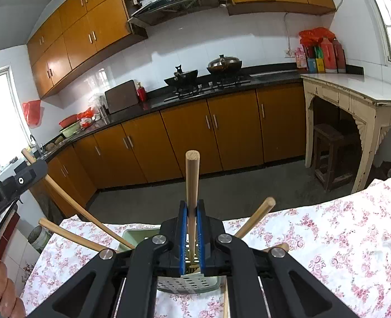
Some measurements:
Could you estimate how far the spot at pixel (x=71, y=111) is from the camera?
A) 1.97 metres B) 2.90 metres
A
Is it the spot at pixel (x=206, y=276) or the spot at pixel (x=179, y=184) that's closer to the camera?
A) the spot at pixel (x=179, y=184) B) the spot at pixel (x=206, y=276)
B
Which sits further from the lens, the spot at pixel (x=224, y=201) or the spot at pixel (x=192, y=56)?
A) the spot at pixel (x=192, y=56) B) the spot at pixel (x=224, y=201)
A
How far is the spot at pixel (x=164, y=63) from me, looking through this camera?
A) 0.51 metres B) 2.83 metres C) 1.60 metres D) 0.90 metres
C
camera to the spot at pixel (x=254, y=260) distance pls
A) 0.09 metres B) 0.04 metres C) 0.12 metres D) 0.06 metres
D
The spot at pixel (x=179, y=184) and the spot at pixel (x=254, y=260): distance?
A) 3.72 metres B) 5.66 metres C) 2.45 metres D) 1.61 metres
D
